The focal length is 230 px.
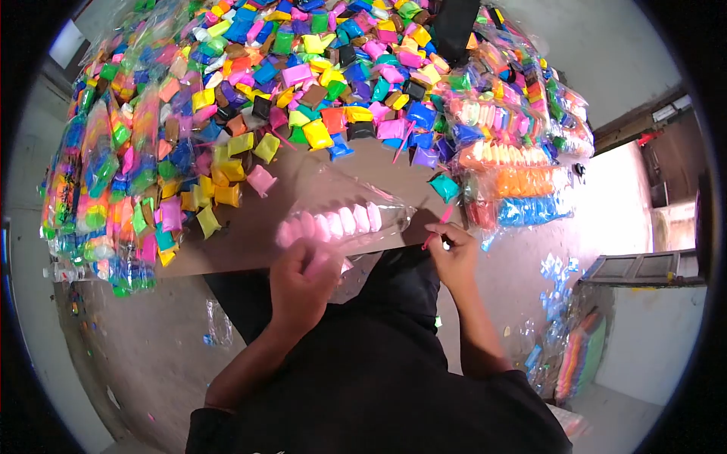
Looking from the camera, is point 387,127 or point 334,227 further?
point 387,127

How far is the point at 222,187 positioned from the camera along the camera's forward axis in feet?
1.421

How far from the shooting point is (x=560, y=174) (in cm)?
37.2

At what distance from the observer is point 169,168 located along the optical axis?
0.376 meters

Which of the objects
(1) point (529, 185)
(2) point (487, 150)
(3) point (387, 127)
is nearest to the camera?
(1) point (529, 185)

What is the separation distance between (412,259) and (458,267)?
190 millimetres

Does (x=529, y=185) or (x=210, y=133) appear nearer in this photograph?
(x=529, y=185)

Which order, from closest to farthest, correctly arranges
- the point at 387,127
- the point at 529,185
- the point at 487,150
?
the point at 529,185, the point at 487,150, the point at 387,127

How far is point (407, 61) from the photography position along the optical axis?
46.8 centimetres

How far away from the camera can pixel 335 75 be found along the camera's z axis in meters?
0.471

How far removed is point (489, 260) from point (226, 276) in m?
1.271

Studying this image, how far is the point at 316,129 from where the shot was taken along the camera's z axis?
0.438 meters

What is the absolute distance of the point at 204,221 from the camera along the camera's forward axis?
0.419 m

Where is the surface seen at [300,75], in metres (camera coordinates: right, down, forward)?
(-0.129, -0.333, 0.425)

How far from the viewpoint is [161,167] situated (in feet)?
1.210

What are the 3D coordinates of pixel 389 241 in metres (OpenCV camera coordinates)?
(0.062, 0.030, 0.463)

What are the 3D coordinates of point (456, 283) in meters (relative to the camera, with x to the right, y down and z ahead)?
(0.161, 0.095, 0.350)

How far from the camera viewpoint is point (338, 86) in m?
0.443

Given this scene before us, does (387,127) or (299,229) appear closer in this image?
(299,229)

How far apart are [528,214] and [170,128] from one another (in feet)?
2.637

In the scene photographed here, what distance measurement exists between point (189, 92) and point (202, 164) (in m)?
0.191

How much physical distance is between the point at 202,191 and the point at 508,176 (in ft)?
1.968

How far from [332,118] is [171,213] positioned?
403 millimetres
